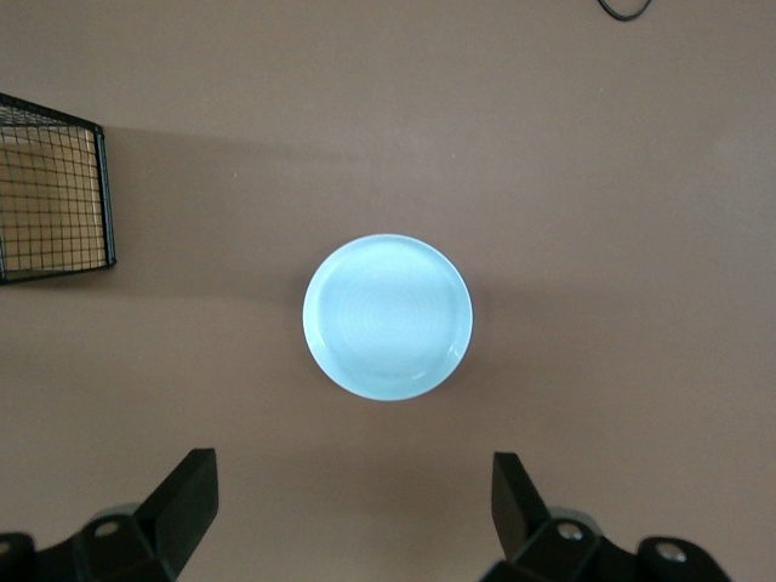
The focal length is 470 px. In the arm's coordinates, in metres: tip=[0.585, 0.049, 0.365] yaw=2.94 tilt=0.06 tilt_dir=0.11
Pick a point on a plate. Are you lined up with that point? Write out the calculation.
Plate: at (386, 312)
Spot straight below the gripper: (397, 302)
Gap right in the picture: about -0.012 m
Gap up in the picture: about -0.012 m
Picture right, in the arm's axes = (cos(yaw), sin(yaw)) = (cos(2.94), sin(2.94)) = (-0.980, 0.200)
Picture up, in the arm's axes = (-sin(yaw), cos(yaw)) = (-0.200, -0.980)
Move = gap right * picture right + gap up * picture up = -0.012 * (-0.980, 0.200) + (-0.012) * (-0.200, -0.980) = (0.014, 0.009) m
New position = tip + move = (0.585, 0.049) + (0.014, 0.009) = (0.599, 0.058) m
Distance to move = sqrt(0.014^2 + 0.009^2) = 0.017 m
Lined up (within 0.02 m)? 0.017 < 0.02, so yes
